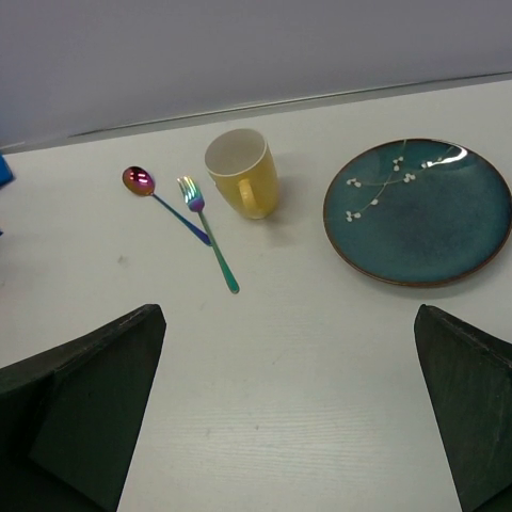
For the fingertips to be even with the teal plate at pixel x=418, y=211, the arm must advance 291 mm.
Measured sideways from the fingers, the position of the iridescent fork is 110 mm to the left.
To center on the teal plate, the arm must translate right.
